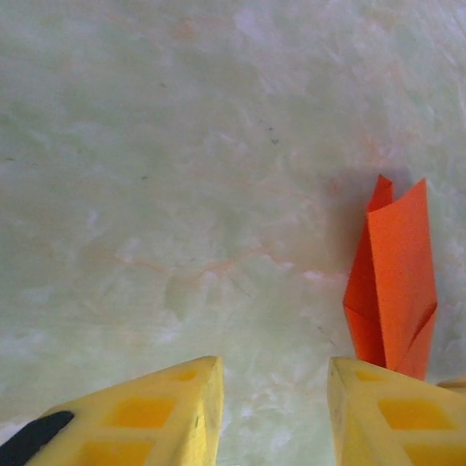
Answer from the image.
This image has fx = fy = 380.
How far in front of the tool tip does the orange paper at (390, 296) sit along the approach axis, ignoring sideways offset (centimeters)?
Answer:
11.3
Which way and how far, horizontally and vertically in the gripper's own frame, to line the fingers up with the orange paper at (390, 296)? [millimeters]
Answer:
right by 68 and down by 72
